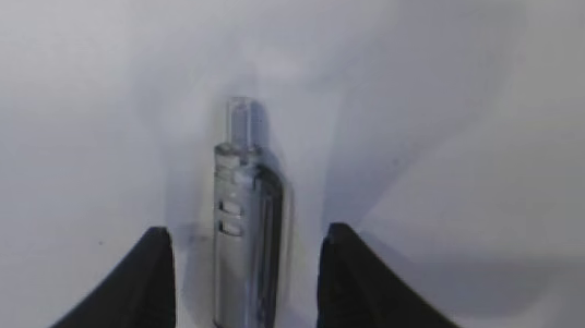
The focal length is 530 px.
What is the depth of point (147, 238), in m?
0.109
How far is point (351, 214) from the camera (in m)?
0.128
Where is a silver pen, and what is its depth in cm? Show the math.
Position in the image: (248, 186)
Edge pixels: (213, 254), (279, 254)
Size in pixels = 279 - 213 = 66 px
Physical size: about 1.5 cm
Distance = focal length * physical size / size in pixels = 530 * 1.5 / 66 = 12.0 cm
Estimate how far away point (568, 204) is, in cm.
12.6
